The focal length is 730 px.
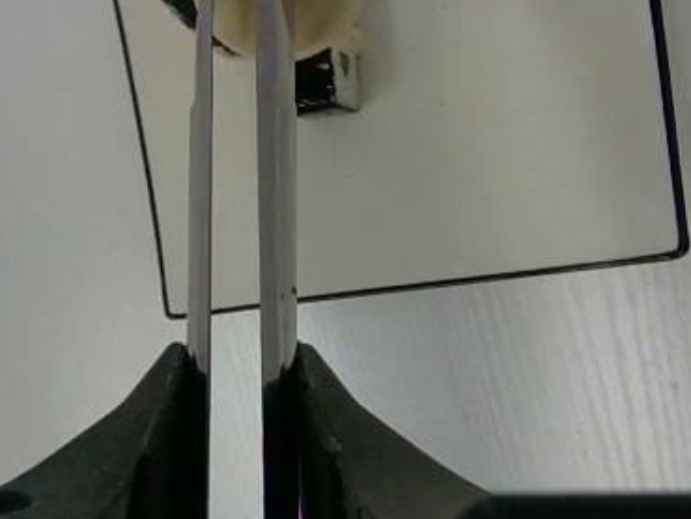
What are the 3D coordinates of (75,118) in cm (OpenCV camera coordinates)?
(-13.4, -7.0, 35.0)

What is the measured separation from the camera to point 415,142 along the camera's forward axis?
308 millimetres

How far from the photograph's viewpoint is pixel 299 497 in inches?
4.89

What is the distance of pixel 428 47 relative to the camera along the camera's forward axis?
0.987 feet

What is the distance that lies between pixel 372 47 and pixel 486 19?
4.6cm

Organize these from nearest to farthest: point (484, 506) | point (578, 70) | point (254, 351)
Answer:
point (484, 506), point (578, 70), point (254, 351)

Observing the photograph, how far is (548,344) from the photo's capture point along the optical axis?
1.031 ft

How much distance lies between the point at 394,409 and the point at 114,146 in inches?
7.18

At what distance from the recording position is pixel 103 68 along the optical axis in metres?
0.34

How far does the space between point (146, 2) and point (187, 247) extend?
0.11 metres

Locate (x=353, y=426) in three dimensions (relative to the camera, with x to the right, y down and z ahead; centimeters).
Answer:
(0.1, 2.3, 10.1)

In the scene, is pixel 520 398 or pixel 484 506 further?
pixel 520 398

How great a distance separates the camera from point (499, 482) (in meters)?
0.33

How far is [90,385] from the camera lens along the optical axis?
0.37 m

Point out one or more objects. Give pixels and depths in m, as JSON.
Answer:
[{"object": "plate", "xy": [495, 144], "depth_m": 0.301}]

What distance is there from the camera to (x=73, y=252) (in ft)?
1.18

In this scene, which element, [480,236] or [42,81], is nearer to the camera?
[480,236]

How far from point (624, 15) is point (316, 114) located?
0.12 m
